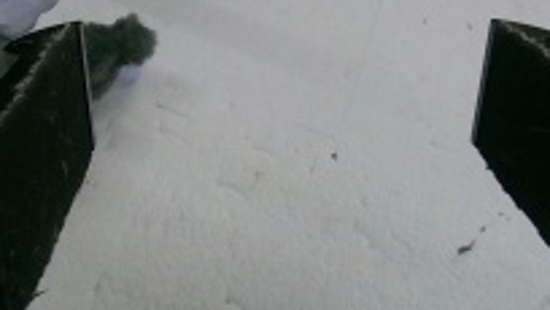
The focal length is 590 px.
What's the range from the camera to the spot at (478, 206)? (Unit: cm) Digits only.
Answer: 20.6
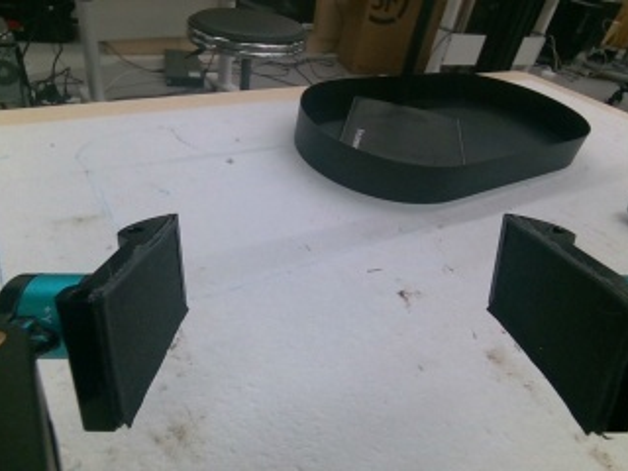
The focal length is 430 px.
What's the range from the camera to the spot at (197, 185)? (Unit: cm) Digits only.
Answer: 27.4
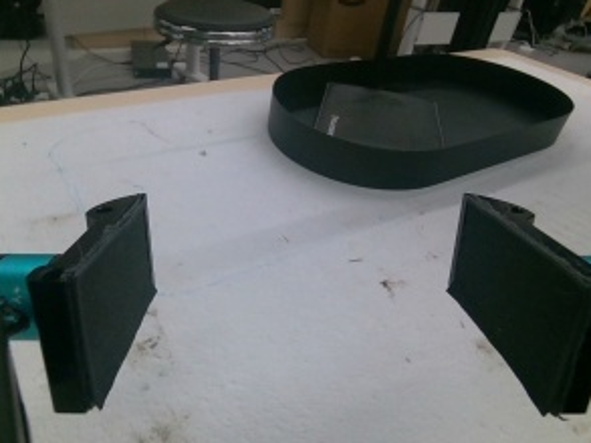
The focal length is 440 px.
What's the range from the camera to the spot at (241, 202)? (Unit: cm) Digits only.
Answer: 26.5
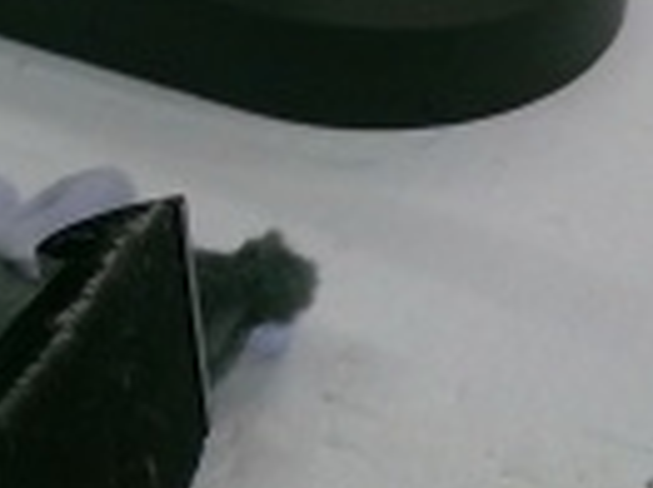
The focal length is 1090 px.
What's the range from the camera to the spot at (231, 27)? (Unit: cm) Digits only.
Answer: 26.9
